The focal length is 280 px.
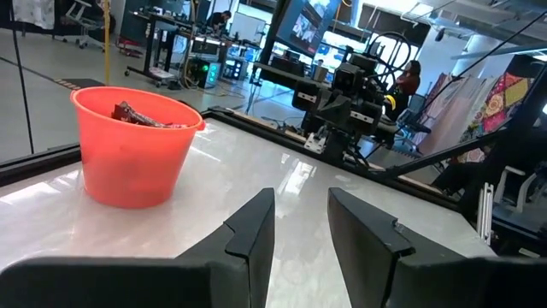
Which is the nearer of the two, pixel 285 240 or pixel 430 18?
pixel 285 240

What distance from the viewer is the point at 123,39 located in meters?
4.609

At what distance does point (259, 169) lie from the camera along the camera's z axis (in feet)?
1.987

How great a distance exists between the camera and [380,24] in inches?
203.14

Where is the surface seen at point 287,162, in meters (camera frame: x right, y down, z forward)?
(0.029, 0.015, 0.686)

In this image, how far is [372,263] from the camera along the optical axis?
0.227 feet

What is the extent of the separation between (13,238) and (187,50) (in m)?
4.385

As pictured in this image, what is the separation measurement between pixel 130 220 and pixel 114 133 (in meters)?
0.117

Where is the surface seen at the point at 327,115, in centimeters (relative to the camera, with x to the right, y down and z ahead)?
(10.5, -8.5, 56.4)

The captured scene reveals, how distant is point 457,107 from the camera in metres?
4.413

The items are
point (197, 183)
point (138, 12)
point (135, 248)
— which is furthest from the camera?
point (138, 12)

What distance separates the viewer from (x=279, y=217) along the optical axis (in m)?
0.461

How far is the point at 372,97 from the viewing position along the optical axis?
595 millimetres

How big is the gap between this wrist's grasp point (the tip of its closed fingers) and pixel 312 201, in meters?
0.449

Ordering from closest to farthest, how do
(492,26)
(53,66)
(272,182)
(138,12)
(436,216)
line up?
1. (272,182)
2. (436,216)
3. (53,66)
4. (138,12)
5. (492,26)

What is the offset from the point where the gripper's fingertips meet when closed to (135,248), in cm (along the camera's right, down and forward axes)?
(-16.8, 8.4, 19.9)

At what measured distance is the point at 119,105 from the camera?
339 millimetres

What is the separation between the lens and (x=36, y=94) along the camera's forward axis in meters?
2.501

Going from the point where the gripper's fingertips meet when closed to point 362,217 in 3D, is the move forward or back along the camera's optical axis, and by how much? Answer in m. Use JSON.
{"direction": "back", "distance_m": 0.032}

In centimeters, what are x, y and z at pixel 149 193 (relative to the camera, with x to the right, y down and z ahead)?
(-16.4, 4.8, 36.0)

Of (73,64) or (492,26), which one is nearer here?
(73,64)

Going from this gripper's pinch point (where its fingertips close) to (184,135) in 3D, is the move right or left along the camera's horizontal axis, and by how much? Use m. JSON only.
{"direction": "left", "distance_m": 0.121}

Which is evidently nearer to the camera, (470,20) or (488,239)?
(488,239)

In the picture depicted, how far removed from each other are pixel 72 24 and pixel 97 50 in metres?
0.523

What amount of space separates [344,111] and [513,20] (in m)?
6.173

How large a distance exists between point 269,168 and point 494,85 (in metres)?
4.404

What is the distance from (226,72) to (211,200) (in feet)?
16.399
